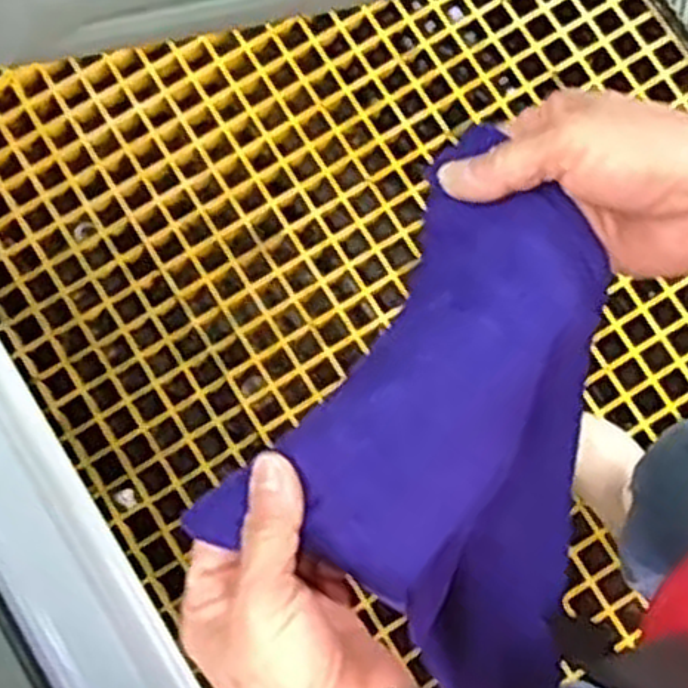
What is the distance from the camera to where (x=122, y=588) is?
991 millimetres

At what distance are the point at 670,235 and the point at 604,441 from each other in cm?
89.6

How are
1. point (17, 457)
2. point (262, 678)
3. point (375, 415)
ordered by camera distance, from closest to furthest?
point (262, 678) → point (375, 415) → point (17, 457)

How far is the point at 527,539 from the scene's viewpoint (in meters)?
0.53

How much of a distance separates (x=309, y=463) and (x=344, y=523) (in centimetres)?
2.8

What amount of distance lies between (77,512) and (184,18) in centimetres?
45.8

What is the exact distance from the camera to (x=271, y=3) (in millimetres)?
916

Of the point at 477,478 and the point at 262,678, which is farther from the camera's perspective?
the point at 477,478

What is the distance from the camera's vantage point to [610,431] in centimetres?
127.7

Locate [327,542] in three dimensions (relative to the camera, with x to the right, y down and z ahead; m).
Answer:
(-0.006, 0.077, 0.422)

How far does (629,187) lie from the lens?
0.40 meters

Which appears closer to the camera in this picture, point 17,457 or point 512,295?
point 512,295

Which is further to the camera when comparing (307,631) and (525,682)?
(525,682)

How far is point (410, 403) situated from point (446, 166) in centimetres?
9.9

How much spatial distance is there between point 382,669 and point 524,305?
14.7 cm

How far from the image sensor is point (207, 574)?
1.368 ft

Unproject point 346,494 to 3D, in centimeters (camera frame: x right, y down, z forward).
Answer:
(0.1, 5.8, 41.5)

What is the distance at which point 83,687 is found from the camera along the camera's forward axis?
917mm

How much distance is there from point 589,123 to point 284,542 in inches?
7.54

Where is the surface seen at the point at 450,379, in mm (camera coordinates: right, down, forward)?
(41, 14, 413)

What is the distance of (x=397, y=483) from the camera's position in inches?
16.48

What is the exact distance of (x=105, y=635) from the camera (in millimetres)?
950

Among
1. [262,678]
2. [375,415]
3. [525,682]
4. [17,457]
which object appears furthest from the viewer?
[17,457]
